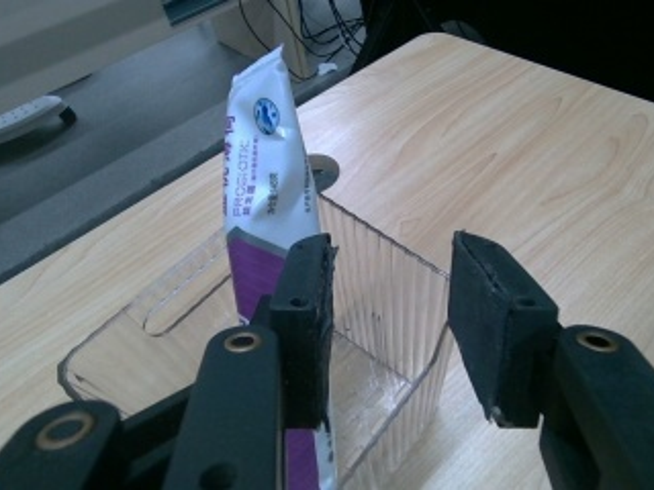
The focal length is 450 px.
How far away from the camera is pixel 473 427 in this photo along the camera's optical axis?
222mm

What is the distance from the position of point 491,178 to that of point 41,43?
3.932 ft

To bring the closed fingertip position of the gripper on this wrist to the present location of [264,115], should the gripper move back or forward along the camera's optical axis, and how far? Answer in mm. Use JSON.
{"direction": "forward", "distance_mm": 45}

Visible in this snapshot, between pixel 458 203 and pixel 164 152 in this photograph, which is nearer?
pixel 458 203

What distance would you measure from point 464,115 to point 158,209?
0.887 feet

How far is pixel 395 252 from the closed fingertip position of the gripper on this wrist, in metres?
0.056

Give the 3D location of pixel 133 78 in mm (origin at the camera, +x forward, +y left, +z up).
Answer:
(1837, 786, 680)

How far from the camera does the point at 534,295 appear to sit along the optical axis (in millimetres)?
75

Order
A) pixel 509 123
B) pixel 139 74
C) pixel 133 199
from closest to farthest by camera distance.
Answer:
1. pixel 509 123
2. pixel 133 199
3. pixel 139 74

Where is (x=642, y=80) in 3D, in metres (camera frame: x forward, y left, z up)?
(1.073, -0.794, 0.414)

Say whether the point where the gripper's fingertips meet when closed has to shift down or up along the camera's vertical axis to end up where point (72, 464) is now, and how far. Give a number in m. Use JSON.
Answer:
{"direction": "down", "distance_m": 0.017}

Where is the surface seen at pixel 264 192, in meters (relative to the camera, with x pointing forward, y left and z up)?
(0.161, 0.022, 0.019)

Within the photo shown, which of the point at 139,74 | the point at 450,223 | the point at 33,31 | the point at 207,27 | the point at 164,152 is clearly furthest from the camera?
the point at 207,27

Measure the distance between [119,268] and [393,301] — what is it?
0.228 m

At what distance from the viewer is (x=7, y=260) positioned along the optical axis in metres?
1.258

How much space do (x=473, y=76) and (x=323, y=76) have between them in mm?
1247

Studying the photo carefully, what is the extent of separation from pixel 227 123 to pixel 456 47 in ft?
1.213

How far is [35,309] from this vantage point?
1.039ft

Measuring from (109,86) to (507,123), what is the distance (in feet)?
6.087

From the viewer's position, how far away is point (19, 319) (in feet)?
1.026

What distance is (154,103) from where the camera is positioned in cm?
169.0

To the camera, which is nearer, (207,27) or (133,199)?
(133,199)

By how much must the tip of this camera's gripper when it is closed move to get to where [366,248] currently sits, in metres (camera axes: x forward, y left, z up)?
(0.066, -0.002, 0.006)

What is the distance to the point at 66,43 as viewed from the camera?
1.126 meters

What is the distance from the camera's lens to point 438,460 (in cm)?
21.5

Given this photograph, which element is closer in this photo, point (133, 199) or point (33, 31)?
point (33, 31)

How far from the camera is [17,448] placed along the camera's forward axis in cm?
5.4
